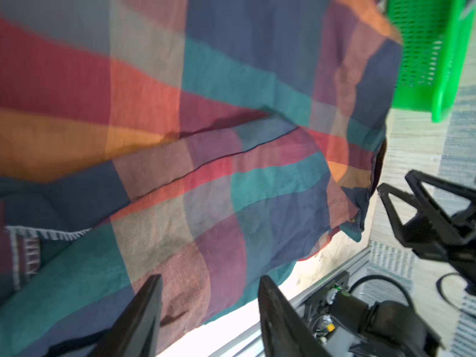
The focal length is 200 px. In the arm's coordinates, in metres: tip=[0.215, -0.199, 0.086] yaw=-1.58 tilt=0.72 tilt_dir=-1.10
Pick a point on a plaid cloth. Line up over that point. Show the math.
Plaid cloth: at (69, 83)
Where the gripper would land: (160, 244)
Gap right in the picture ~ -0.042 m
Gap up in the picture ~ 0.090 m
Picture right, in the arm's axes = (cos(yaw), sin(yaw)) = (cos(-1.58), sin(-1.58)) = (-0.009, -1.000)
Picture up, in the arm's axes = (-sin(yaw), cos(yaw)) = (1.000, -0.009)
Move = gap right * picture right + gap up * picture up = -0.042 * (-0.009, -1.000) + 0.090 * (1.000, -0.009) = (0.090, 0.041) m
New position = tip + move = (0.215, -0.199) + (0.090, 0.041) = (0.305, -0.158) m
Length of the move = sqrt(0.090**2 + 0.041**2) = 0.099 m
Already lined up (within 0.02 m)? 0.099 >= 0.02, so no
